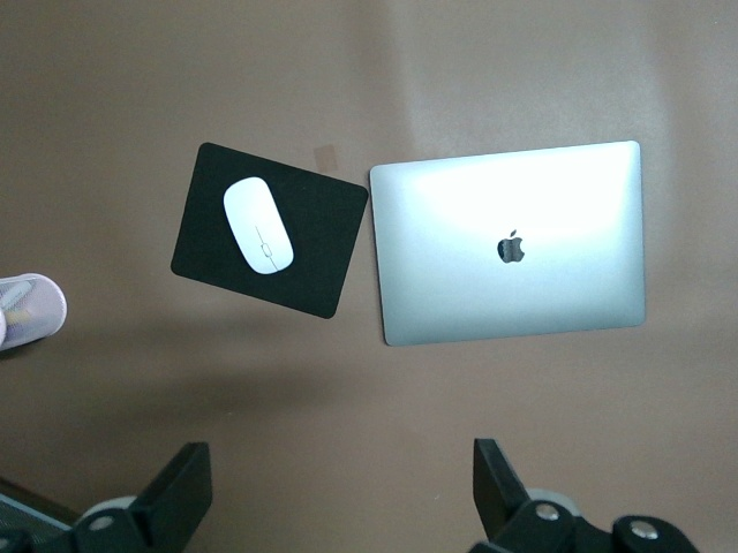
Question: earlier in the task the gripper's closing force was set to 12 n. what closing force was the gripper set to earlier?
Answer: it was set to 12 n.

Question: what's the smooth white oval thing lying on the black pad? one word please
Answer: mouse

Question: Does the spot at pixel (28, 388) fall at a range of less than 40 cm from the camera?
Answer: No

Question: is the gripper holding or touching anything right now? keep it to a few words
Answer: nothing, it's empty

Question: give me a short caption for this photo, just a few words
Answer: laptop and mouse on brown surface

